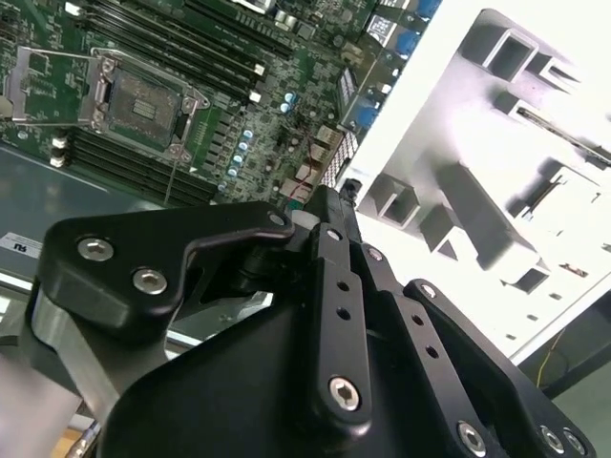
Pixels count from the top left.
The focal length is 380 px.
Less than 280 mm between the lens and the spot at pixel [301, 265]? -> Yes.
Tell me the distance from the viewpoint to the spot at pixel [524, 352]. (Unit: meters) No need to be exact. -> It's 0.51 m away.
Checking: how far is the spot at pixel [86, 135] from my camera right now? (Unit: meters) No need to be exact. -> Around 0.35 m.
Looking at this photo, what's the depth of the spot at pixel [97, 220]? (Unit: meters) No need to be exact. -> 0.08 m from the camera.
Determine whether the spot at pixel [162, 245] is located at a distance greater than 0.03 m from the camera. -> Yes.
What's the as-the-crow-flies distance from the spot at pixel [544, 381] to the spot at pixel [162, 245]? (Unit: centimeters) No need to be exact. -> My estimate is 220 cm.
